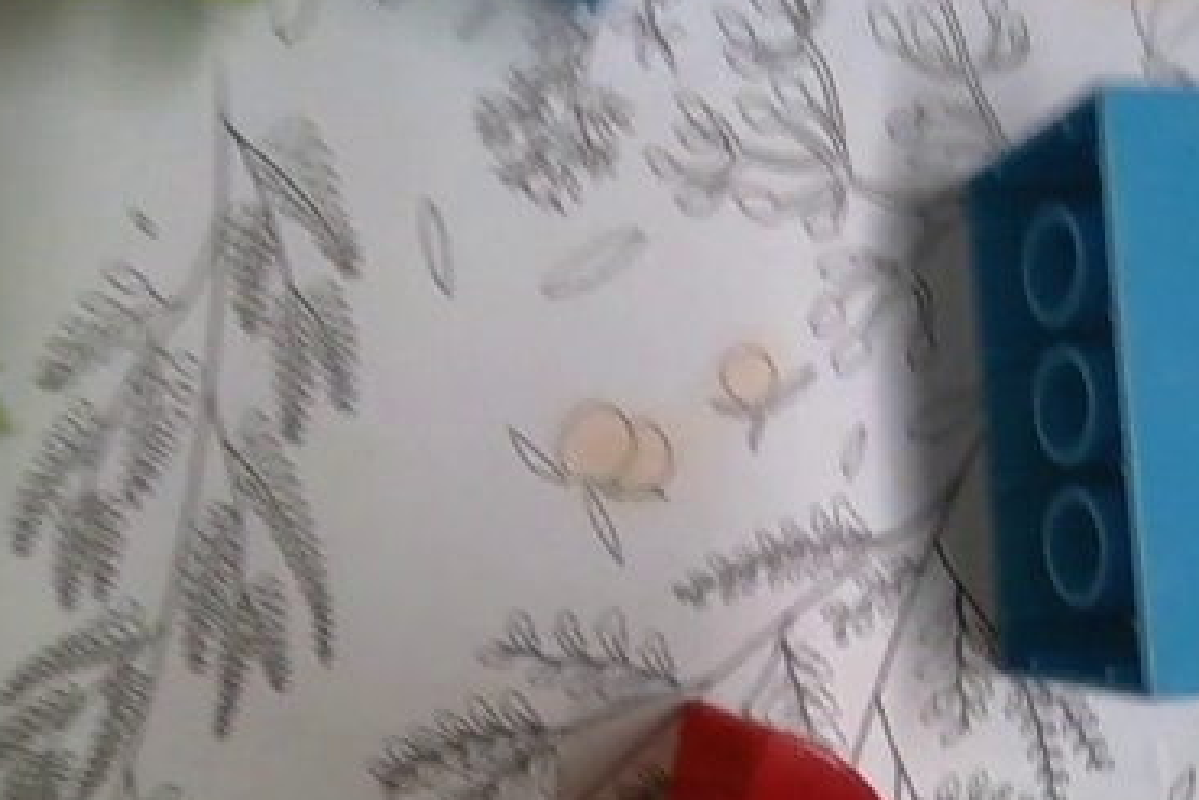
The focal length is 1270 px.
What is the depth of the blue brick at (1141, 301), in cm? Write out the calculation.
True span ≈ 6.2 cm
Endpoints: (1126, 87), (1169, 695)
Span in pixels = √((1169 - 1126)² + (695 - 87)²) = 610 px
Depth = focal length · true span / span in pixels = 1270 · 6.2 / 610 = 12.9 cm
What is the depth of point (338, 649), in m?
0.142
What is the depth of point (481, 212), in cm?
14.9
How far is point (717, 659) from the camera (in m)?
0.149
